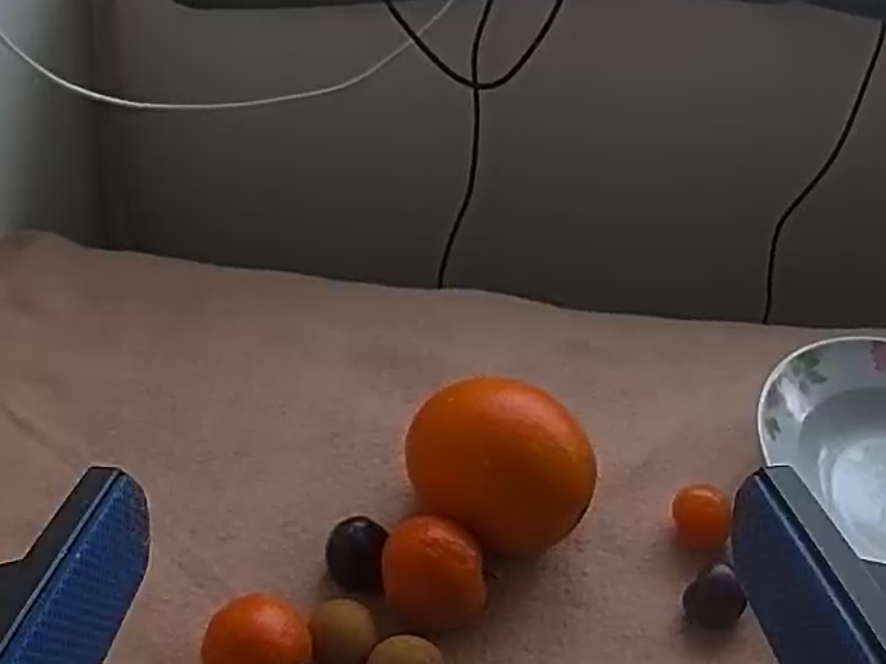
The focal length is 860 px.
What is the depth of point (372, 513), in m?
0.33
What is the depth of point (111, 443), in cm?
34.3
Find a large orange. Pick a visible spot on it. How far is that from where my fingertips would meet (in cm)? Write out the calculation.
Where the fingertips would meet: pixel (438, 469), depth ≈ 13.1 cm
Large orange: pixel (499, 460), depth ≈ 29.3 cm
Ahead = object depth - fingertip depth = 29.3 - 13.1 = 16.2 cm
Right of the fingertips ≈ 2.1 cm
Down from the fingertips ≈ 4.0 cm
Straight-line distance = √(ahead² + right² + down²) = √(16.2² + 2.1² + 4.0²) = 16.8 cm
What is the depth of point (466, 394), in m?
0.31
